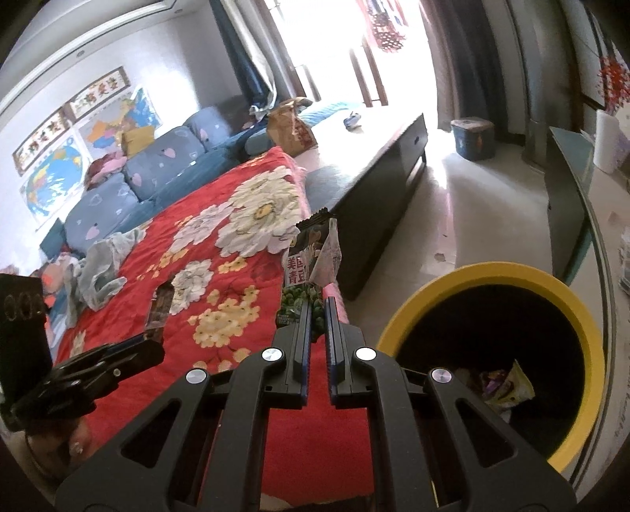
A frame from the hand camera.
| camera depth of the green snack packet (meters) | 0.13 |
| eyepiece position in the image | eyepiece not visible |
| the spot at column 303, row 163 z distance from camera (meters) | 0.95 |
